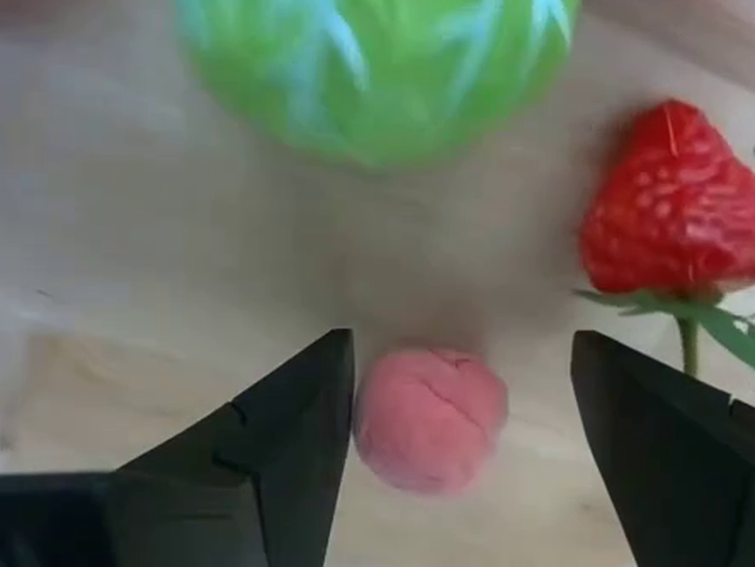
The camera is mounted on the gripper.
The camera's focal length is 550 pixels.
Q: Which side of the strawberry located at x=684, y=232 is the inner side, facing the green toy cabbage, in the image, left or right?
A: left
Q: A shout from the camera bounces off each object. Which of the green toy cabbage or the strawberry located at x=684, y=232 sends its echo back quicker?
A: the green toy cabbage
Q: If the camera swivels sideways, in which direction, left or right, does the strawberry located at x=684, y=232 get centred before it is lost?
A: right
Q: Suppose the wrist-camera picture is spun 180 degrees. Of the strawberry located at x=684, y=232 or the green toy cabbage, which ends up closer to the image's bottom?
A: the green toy cabbage
